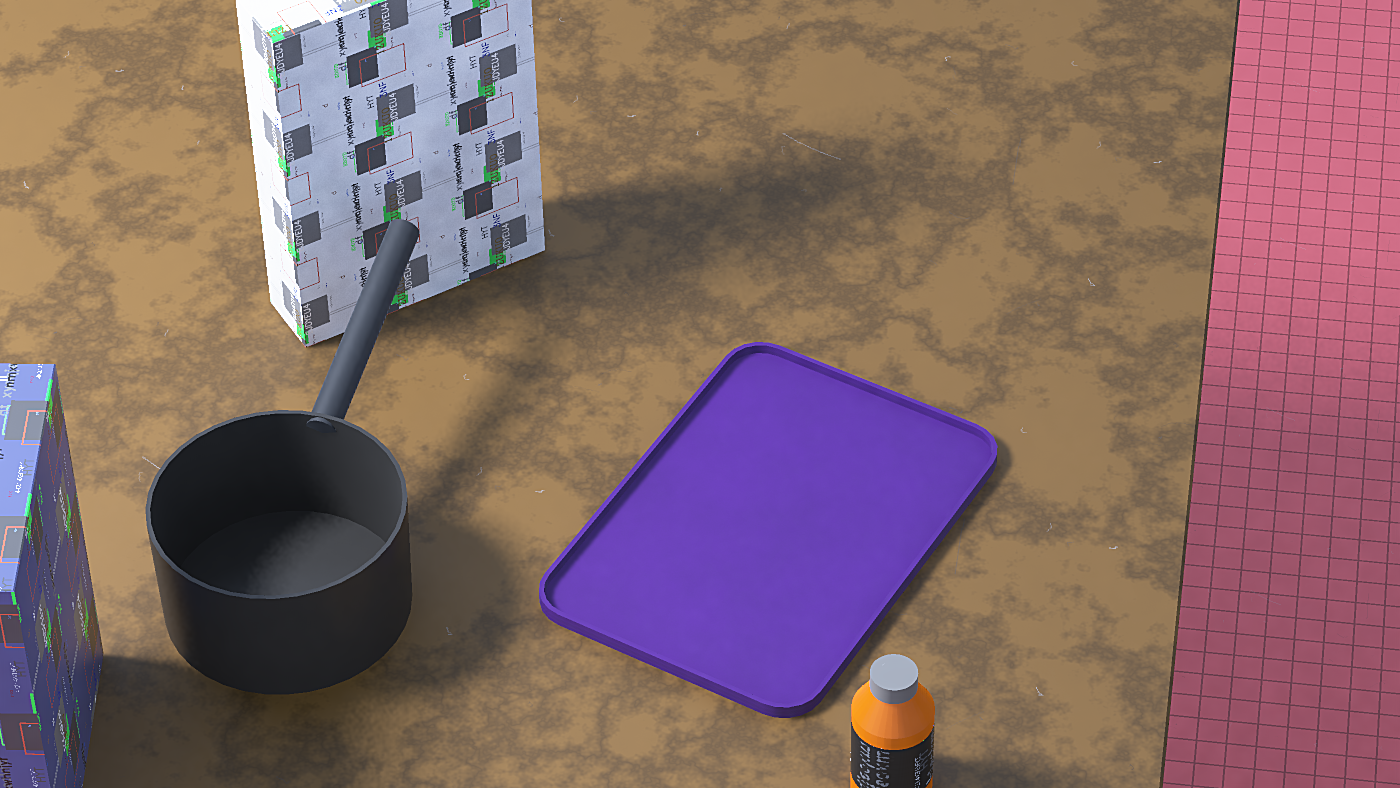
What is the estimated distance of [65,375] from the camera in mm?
3080

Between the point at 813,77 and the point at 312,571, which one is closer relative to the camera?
the point at 312,571

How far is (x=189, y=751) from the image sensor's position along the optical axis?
111.54 inches

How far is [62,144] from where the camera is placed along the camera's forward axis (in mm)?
3253

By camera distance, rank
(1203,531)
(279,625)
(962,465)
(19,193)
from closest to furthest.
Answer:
(279,625)
(962,465)
(19,193)
(1203,531)

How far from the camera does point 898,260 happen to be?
315.1 cm

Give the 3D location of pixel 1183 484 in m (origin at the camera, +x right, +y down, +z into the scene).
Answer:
(0.328, 0.061, 2.989)

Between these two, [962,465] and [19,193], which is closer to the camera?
[962,465]

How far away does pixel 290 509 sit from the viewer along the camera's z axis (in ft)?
9.768

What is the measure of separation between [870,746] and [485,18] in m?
0.589

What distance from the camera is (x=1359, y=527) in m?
4.212

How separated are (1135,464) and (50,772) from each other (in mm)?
782

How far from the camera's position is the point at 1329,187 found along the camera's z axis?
455.6 centimetres

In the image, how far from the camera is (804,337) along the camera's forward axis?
3.096 metres

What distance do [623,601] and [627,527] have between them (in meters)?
0.067

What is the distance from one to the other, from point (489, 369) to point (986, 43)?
501 mm

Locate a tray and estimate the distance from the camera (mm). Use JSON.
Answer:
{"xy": [769, 528], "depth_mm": 2961}

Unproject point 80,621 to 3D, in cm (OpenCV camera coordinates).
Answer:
(-39.4, 14.5, 280.2)
